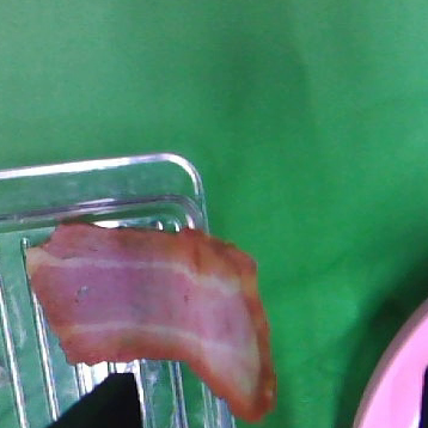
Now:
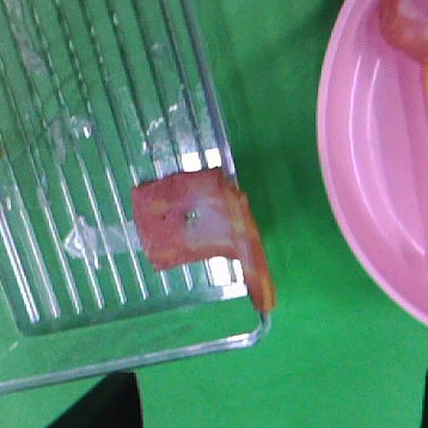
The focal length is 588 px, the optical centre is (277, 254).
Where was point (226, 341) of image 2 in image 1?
out of view
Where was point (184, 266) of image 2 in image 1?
out of view
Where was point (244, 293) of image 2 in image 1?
out of view
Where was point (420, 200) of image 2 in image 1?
out of view
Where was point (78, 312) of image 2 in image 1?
out of view
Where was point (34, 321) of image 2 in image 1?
out of view
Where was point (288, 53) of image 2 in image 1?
[305, 378]
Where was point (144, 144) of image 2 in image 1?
out of view
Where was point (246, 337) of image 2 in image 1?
out of view
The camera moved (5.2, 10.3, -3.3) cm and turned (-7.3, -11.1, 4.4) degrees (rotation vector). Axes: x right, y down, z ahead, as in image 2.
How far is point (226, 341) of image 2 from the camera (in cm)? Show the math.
Match in image 1: out of view, so can't triangulate
Estimated depth ≈ 23.7 cm
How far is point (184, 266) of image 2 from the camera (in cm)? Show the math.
Match in image 1: out of view, so can't triangulate
Estimated depth ≈ 27.7 cm
